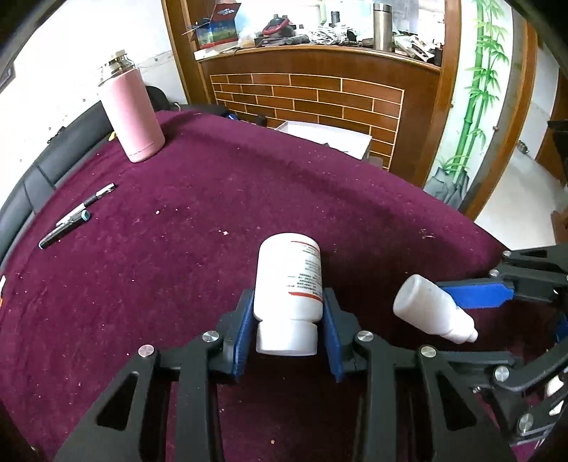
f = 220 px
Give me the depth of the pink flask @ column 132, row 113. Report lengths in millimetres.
203 millimetres

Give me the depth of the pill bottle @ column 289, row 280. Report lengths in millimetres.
99 millimetres

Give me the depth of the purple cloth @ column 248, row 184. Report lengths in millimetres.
192 millimetres

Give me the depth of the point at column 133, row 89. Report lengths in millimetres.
182 millimetres

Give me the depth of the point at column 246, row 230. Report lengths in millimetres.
161 millimetres

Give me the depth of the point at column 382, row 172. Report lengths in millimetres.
183 millimetres

